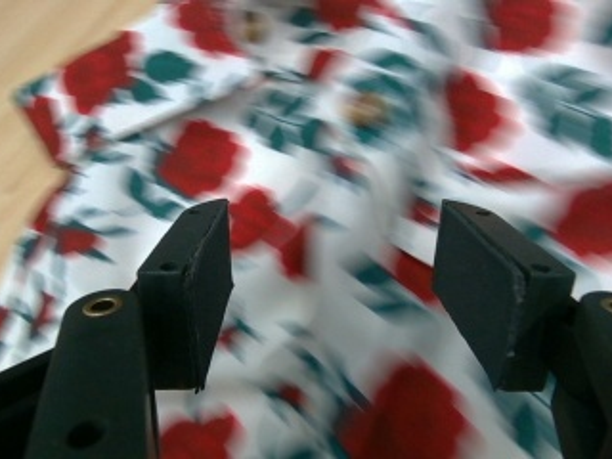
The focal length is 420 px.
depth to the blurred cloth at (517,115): 6.0in
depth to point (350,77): 6.8in
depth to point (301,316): 5.4in
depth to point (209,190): 6.5in
